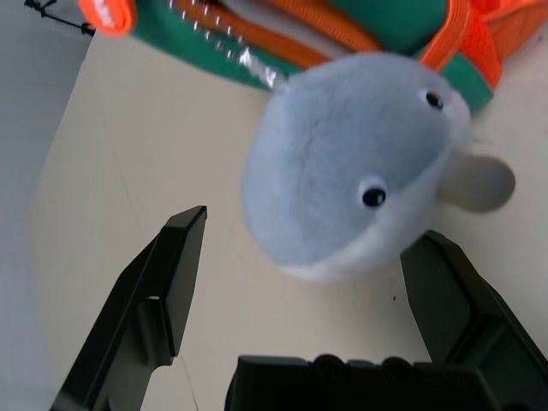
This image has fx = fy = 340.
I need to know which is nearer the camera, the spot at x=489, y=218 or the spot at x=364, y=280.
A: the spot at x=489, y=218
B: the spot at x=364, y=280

A

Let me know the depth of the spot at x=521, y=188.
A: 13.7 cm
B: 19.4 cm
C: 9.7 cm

B

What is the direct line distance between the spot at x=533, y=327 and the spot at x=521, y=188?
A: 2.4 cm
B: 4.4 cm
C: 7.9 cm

C

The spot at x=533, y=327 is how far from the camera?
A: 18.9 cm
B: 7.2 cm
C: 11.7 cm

A

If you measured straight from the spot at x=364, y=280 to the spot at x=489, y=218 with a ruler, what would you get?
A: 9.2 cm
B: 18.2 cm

A

